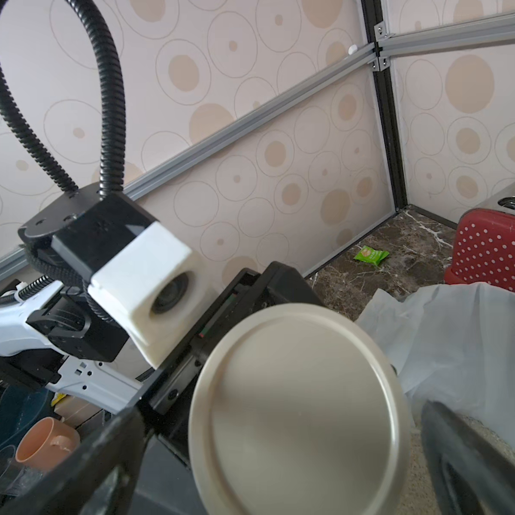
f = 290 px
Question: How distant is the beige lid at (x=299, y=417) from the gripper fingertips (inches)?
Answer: 0.6 in from the fingertips.

